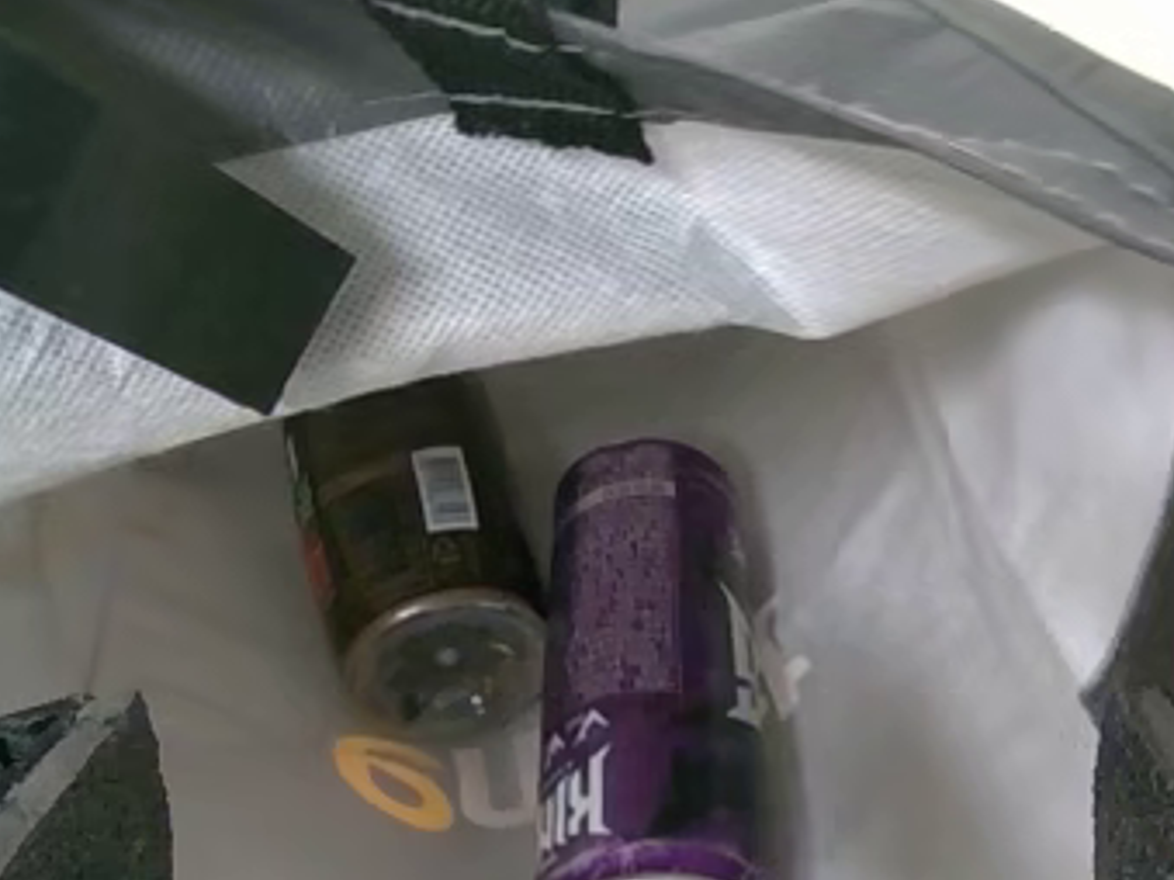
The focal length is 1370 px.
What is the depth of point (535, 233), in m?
0.184
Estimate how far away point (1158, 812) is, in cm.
10.1
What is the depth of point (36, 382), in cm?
17.1
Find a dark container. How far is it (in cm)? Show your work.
Position in the image: (410, 542)
Edge pixels: (316, 595), (521, 532)
Size in pixels = sqrt((521 - 316)^2 + (595 - 532)^2) = 214 px
Physical size: about 6.1 cm
Depth = focal length * physical size / size in pixels = 1370 * 6.1 / 214 = 39.1 cm
